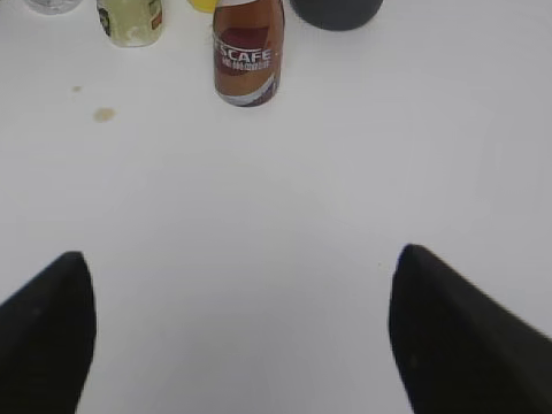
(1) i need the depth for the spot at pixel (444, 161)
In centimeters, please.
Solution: Along the camera's viewing axis, the spot at pixel (444, 161) is 44.1 centimeters out.
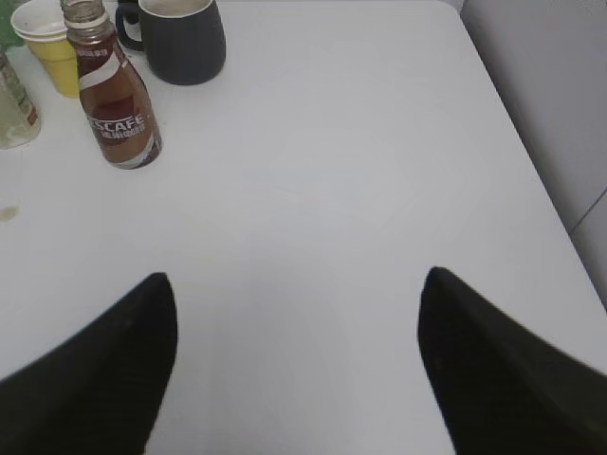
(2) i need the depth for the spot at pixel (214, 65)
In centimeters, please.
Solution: Along the camera's viewing axis, the spot at pixel (214, 65) is 52.0 centimeters out.
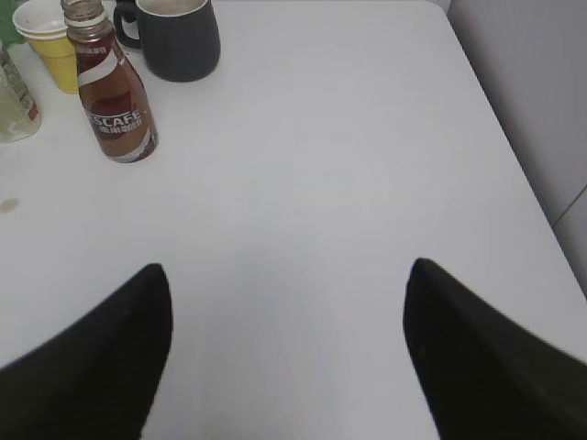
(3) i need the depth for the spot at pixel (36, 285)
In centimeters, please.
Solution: Along the camera's viewing axis, the spot at pixel (36, 285) is 36.4 centimeters out.
